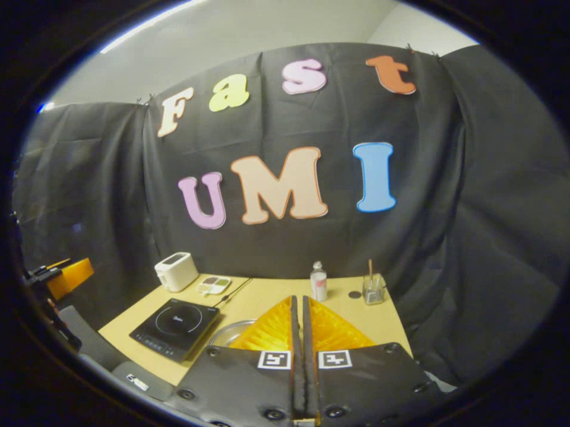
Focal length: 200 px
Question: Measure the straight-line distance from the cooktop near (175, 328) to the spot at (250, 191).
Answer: 68.7 cm

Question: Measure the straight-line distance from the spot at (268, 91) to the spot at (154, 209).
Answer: 85.2 cm

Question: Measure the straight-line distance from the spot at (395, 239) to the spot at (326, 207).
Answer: 33.6 cm

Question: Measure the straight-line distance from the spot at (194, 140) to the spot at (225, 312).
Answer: 85.2 cm

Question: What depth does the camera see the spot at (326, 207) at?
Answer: 73.6 cm

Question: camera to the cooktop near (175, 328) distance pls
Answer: 46.9 cm

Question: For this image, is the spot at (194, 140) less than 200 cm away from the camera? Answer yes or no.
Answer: yes

